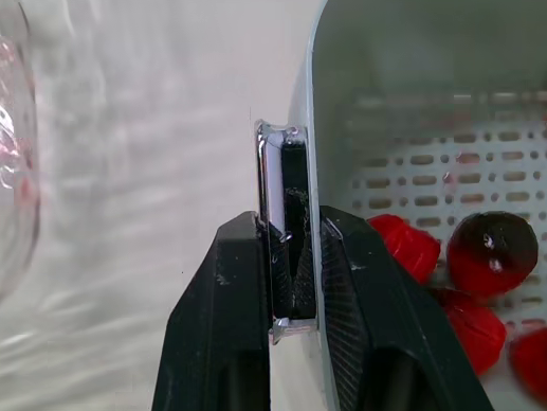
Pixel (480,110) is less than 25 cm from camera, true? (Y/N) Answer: Y
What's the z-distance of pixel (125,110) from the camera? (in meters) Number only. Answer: 0.155
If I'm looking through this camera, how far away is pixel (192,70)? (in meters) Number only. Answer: 0.159
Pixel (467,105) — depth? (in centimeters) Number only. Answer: 15.2
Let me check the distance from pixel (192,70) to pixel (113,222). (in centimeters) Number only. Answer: 6.6
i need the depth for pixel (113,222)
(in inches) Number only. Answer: 5.8
